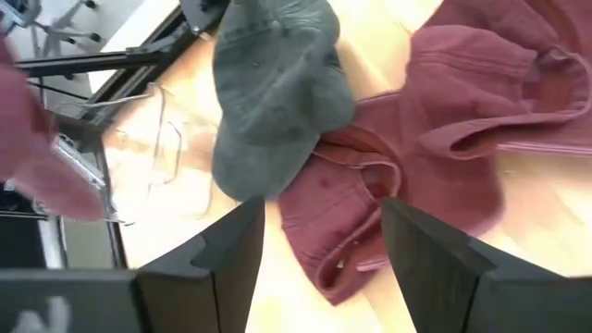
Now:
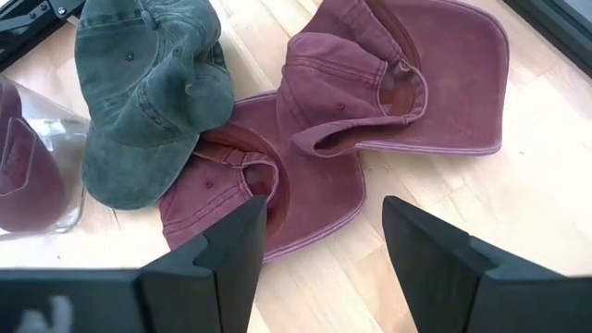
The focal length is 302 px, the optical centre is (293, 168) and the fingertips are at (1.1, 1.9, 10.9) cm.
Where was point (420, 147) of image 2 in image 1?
[583, 150]
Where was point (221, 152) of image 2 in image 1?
[339, 152]
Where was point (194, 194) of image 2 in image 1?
[312, 193]
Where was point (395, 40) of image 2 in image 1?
[548, 23]
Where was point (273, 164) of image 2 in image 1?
[394, 165]
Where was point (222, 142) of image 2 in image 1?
[341, 143]
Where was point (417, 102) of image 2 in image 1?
[577, 95]
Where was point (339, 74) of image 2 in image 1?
[474, 68]
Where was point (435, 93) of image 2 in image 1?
out of view
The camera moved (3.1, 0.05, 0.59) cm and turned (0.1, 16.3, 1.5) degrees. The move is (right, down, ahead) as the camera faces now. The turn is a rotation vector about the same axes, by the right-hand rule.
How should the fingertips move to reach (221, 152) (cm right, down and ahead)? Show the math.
In image 1: (339, 152)
Lens distortion: small
Corrected for the turn = (339, 152) rotated by (-0.1, -16.3, -1.5) degrees = (252, 153)
Parallax in x = 252 − 221 = 31 px
Pixels from centre = 252 − 293 = -41 px
Depth = (focal length × move right − pixels from centre × move ahead) / parallax = (302 × 3.1 − (-41) × 0.59) / 31 = (936.2 − (-24.19)) / 31 = 960.39 / 31 = 31.0 cm
Right of the camera = (x − centre x) × depth / focal length = (221 − 293) × 31.0 / 302 = -7.4 cm
Down from the camera = (y − centre y) × depth / focal length = (152 − 168) × 31.0 / 302 = -1.6 cm
From the fingertips = (right, down, depth) − fingertips = (-7.4, -1.6, 31.0) − (1.1, 1.9, 10.9) = (-8.5, -3.5, 20.1) cm
Between the fingers? no
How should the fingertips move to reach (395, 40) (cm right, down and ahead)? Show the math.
In image 1: (548, 23)
Lens distortion: small
Corrected for the turn = (548, 23) rotated by (-0.1, -16.3, -1.5) degrees = (424, 43)
Parallax in x = 424 − 395 = 29 px
Pixels from centre = 424 − 293 = 131 px
Depth = (focal length × move right − pixels from centre × move ahead) / parallax = (302 × 3.1 − 131 × 0.59) / 29 = (936.2 − 77.29) / 29 = 858.91 / 29 = 29.6 cm
Right of the camera ≈ 10.0 cm
Down from the camera ≈ -12.7 cm
From the fingertips = (right, down, depth) − fingertips = (10.0, -12.7, 29.6) − (1.1, 1.9, 10.9) = (8.9, -14.6, 18.7) cm
Between the fingers? no
